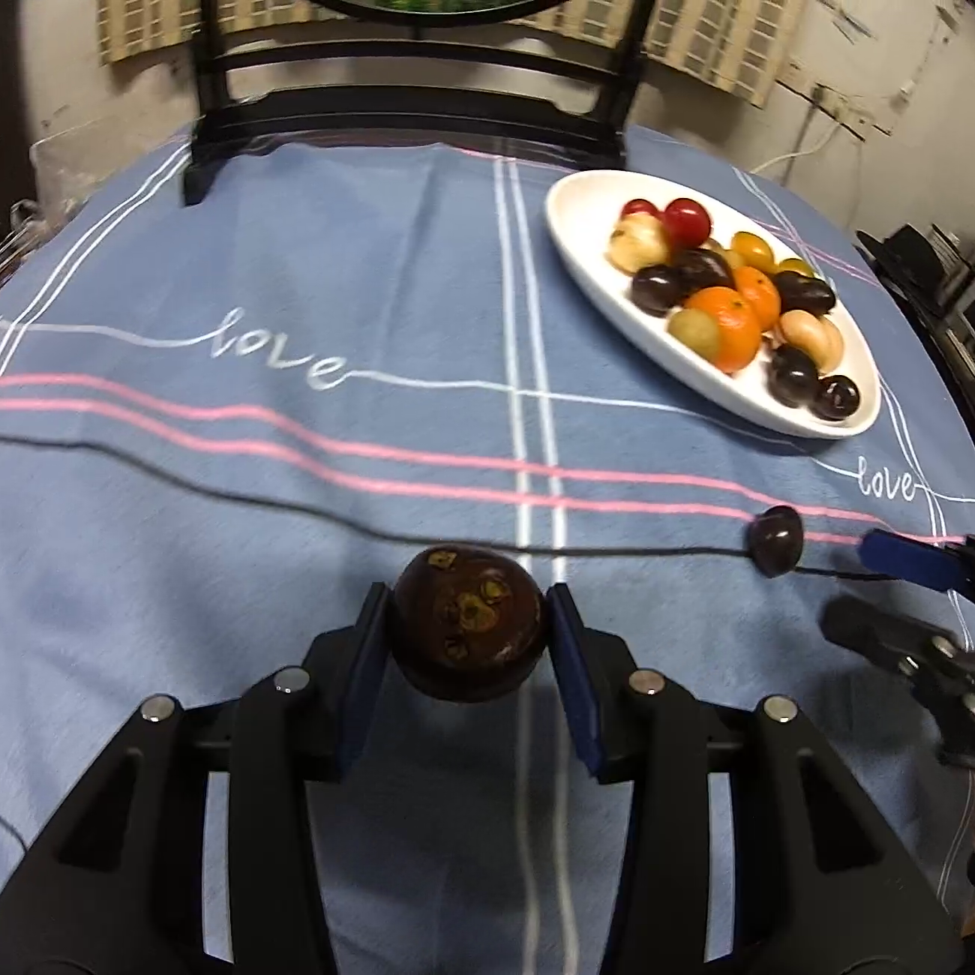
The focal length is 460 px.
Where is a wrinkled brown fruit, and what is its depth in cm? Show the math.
Location: (465, 614)
Opposite edges: (388, 616), (545, 633)
Size in pixels = sqrt((545 - 388)^2 + (633 - 616)^2) = 158 px
Real size ≈ 3.9 cm
Depth = focal length * real size / size in pixels = 460 * 3.9 / 158 = 11.4 cm
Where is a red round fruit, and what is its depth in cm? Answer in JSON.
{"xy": [685, 221], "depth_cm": 20.6}
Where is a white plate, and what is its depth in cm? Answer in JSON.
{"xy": [586, 205], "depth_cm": 26.7}
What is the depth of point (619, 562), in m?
0.166
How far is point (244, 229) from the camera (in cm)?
23.4
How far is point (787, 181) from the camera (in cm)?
75.9
